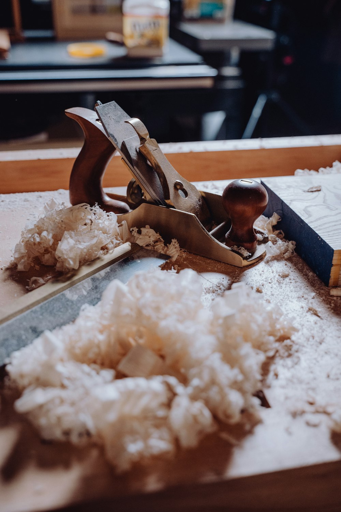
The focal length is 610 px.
Find the distance between the pile of wood shavings at pixel (144, 398) and the hand plane at pixel (163, 190).
That's roughly 243 millimeters.
Find the distance between the wooden tote handle at pixel (91, 164) and the yellow object at pixel (86, 50).
That's roughly 639 millimeters.
Find the distance between point (251, 58) and point (300, 429).
That's roughly 1200 millimeters.
Find the distance between point (273, 252) and point (320, 292).
That's roughly 73 millimeters.
Which is closer to the camera if you compare the hand plane at pixel (163, 190) and the pile of wood shavings at pixel (144, 398)?
That would be the pile of wood shavings.
Which is closest to the camera between the wooden tote handle at pixel (91, 164) and point (251, 58)?
The wooden tote handle at pixel (91, 164) is closest.
Farther one, the yellow object at pixel (86, 50) or point (300, 429)?
Looks like the yellow object at pixel (86, 50).
Work out how far point (320, 292) is from the camera's viewpoint.
Roughly 586 millimeters from the viewpoint.
